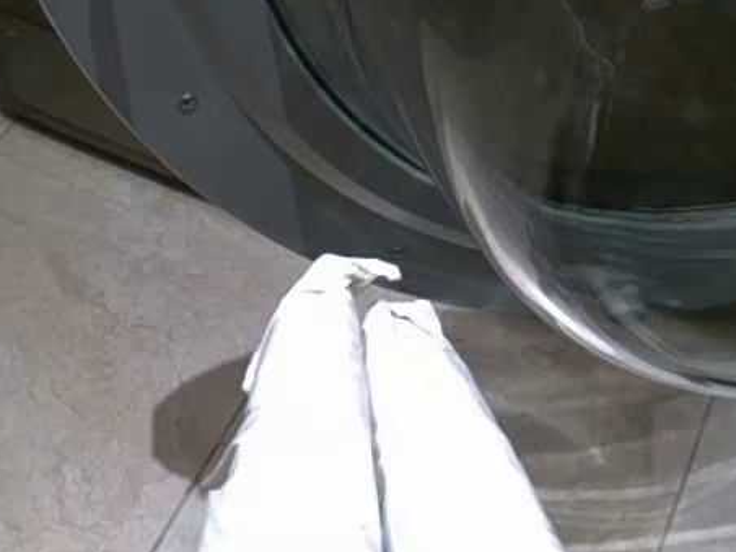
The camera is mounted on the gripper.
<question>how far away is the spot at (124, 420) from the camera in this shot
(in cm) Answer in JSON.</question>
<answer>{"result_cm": 84.5}</answer>
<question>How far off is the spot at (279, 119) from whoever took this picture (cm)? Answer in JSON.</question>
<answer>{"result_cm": 40.0}</answer>
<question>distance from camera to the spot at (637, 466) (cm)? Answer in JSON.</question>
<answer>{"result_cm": 84.6}</answer>
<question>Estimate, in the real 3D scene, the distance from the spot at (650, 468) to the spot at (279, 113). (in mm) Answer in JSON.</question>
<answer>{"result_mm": 557}</answer>
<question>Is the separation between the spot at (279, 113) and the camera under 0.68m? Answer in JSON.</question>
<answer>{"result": true}</answer>
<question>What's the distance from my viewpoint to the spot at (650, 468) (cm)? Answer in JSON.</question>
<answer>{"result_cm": 84.6}</answer>
